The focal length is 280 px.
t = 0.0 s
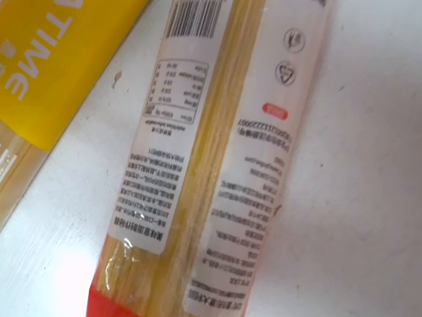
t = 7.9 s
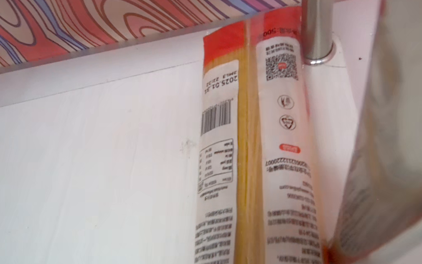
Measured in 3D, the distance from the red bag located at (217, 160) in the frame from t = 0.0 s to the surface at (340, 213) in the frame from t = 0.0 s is 7.6 centimeters.
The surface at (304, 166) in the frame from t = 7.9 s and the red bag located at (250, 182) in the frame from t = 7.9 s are 3.2 centimeters apart.
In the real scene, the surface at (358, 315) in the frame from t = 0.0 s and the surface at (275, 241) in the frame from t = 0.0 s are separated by 5.2 centimeters, point to point.
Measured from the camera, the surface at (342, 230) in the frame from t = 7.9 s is 11.0 centimeters away.
